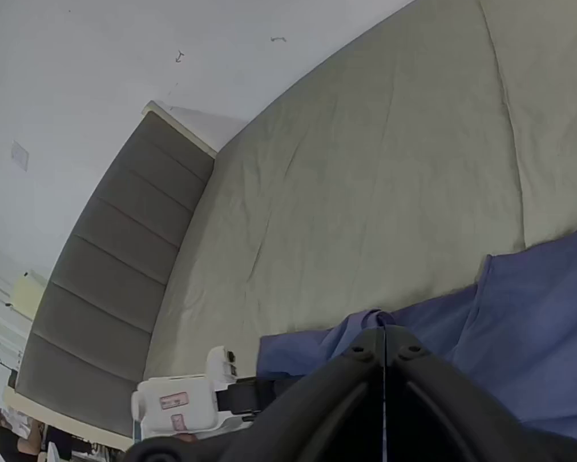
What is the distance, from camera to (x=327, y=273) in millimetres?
461

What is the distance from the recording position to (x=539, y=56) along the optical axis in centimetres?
32.5

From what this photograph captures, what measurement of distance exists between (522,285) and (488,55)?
1.361 feet

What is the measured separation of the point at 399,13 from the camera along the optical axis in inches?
31.40

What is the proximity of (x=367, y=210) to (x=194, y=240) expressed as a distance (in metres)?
0.695

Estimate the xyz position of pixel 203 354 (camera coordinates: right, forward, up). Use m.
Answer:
(-0.184, 0.638, -0.251)

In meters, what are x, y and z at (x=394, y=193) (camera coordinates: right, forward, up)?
(0.146, 0.433, 0.052)

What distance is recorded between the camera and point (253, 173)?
0.905 meters

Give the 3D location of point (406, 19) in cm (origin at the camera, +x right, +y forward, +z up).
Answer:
(29.8, 73.4, 59.6)

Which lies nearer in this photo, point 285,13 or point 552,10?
point 552,10

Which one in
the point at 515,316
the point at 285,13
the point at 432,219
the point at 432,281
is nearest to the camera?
the point at 515,316

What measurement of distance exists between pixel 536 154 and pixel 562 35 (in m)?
0.251

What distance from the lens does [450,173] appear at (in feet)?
1.209

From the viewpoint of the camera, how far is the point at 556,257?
0.209 metres

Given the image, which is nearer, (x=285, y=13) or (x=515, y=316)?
(x=515, y=316)

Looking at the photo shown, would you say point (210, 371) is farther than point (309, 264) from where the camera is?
No

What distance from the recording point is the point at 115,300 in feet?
3.005

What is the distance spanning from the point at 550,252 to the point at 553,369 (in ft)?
0.344

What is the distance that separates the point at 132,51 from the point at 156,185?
55.3cm

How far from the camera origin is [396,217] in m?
0.407

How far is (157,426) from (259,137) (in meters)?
0.889

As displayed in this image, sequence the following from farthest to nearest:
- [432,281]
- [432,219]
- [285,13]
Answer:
[285,13] > [432,219] > [432,281]

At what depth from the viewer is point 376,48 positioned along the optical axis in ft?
2.474
